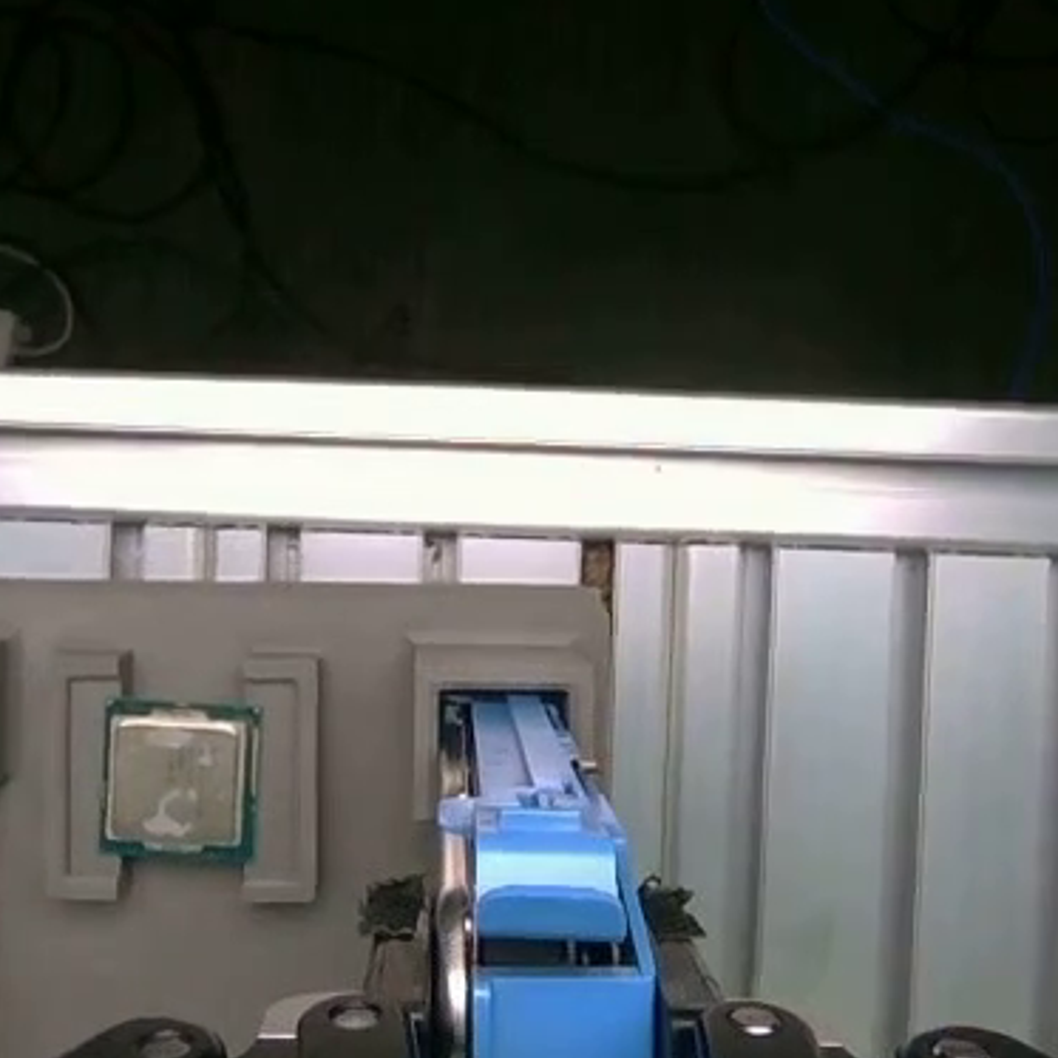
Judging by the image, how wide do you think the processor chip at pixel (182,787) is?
1.4in

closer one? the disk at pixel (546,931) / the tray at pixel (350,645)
the disk

